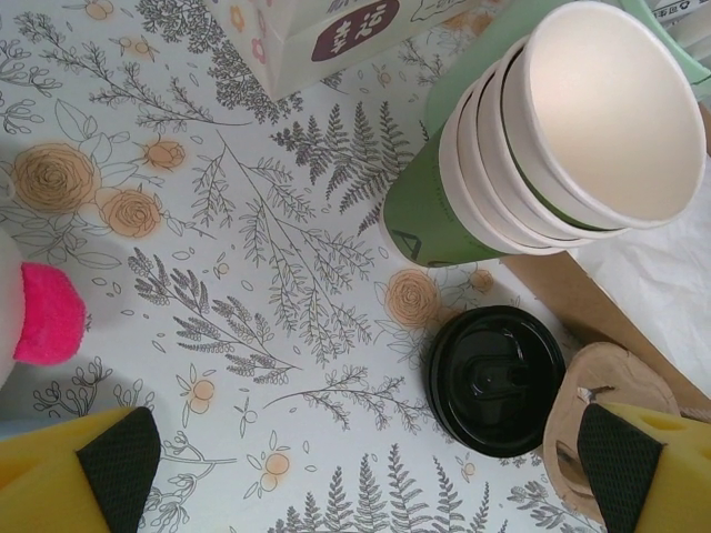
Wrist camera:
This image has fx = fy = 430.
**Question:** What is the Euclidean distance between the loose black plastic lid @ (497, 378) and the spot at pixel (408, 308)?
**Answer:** The distance is about 7.3 centimetres.

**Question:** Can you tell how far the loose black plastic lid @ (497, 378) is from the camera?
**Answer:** 27.9 centimetres, roughly.

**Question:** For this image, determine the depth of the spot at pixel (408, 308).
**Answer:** Roughly 28.5 centimetres from the viewpoint.

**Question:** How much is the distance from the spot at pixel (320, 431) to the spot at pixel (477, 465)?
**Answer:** 11.0 centimetres

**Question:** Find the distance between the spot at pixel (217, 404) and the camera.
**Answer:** The depth is 23.4 centimetres.

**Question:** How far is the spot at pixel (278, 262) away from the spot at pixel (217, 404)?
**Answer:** Approximately 8.7 centimetres.

